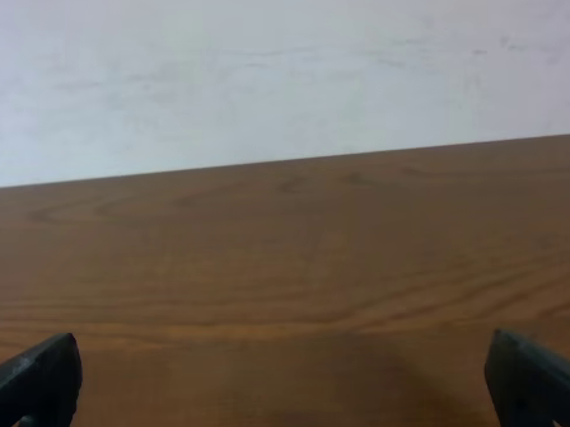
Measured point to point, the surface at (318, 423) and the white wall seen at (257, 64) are 16.7 inches apart.
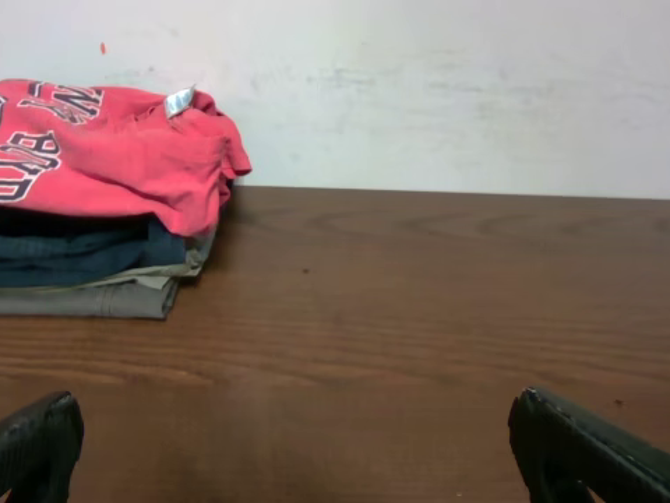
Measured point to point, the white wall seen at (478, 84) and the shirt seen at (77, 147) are 17.7 inches apart.
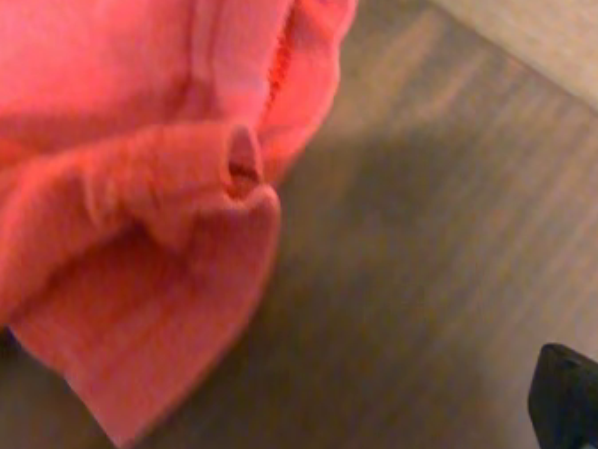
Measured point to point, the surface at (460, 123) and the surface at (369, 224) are 1.2 inches apart.
